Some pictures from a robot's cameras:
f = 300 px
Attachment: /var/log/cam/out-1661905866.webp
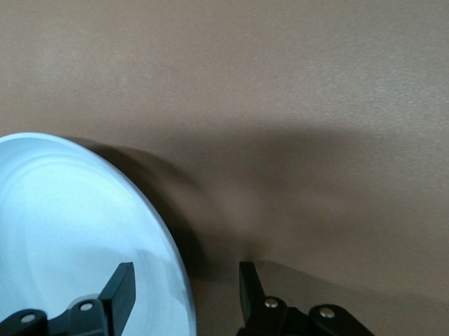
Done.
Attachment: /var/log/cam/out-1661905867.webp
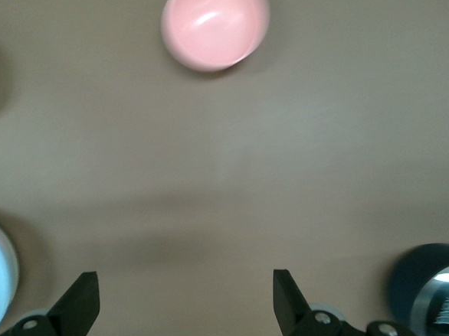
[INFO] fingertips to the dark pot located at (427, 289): 290 millimeters right / 116 millimeters down / 190 millimeters forward
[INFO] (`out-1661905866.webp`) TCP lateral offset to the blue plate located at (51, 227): 97 millimeters left
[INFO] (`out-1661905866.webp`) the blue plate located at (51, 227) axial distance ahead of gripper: 46 millimeters
